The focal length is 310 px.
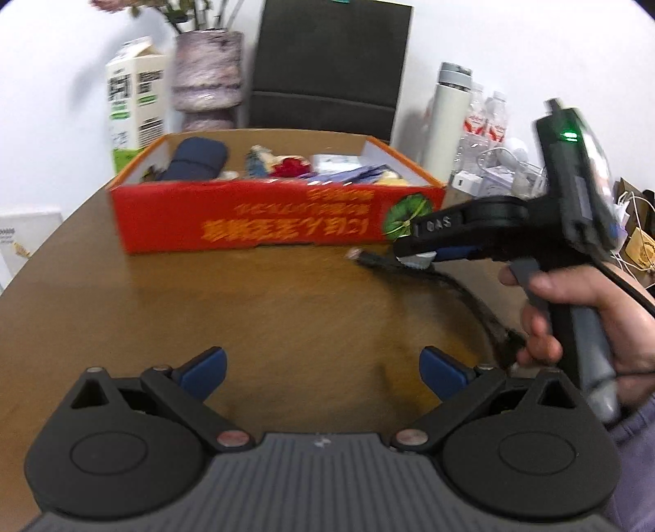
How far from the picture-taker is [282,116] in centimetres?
46.2

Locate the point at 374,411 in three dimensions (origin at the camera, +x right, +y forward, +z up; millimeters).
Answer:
(30, 166, -81)

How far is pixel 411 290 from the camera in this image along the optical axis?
0.26 metres

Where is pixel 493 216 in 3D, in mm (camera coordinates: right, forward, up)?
(94, 151, 33)

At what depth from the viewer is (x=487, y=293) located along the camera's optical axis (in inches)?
10.83

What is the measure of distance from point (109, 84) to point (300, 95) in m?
0.32

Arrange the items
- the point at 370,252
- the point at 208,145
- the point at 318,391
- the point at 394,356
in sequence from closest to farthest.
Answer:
1. the point at 318,391
2. the point at 394,356
3. the point at 370,252
4. the point at 208,145

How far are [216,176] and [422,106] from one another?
0.48 metres

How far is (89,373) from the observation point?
73mm

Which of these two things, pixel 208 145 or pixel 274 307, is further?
pixel 208 145

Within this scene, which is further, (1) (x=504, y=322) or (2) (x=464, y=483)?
(1) (x=504, y=322)

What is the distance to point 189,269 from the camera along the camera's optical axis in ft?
0.81

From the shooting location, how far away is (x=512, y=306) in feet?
0.86

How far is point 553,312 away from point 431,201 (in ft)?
0.59

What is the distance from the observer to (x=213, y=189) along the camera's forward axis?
23.2cm

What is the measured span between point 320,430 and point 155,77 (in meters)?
0.51

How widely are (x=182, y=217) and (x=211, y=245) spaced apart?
0.129ft

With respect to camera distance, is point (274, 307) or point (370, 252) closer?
point (274, 307)

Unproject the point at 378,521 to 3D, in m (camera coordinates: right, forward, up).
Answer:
(0.009, 0.037, -0.040)

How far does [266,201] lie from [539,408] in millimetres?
239

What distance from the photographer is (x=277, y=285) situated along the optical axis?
246 millimetres

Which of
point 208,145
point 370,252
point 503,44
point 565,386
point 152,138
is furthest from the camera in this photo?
point 503,44

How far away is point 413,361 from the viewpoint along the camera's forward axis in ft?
0.65
